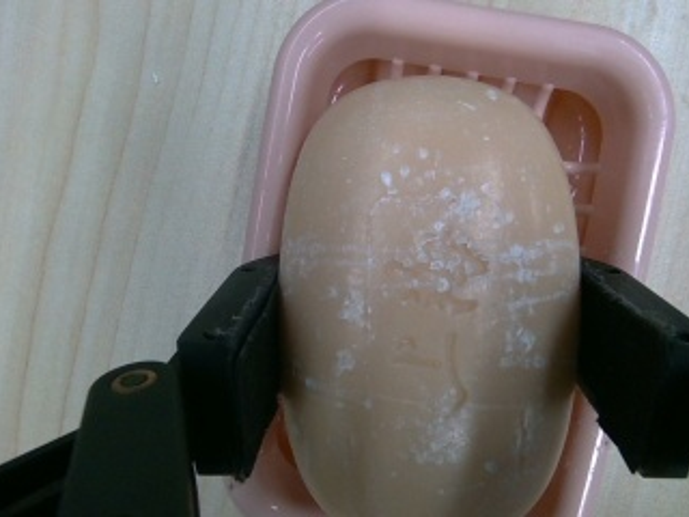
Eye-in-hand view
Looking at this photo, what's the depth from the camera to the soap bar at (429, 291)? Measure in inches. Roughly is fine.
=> 3 in.
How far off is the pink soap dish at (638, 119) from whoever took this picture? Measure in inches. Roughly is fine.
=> 4 in.
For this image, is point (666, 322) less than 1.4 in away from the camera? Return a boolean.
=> False
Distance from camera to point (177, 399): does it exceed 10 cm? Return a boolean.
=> False
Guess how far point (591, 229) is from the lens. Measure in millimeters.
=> 97 mm.
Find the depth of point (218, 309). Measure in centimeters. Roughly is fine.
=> 8 cm.
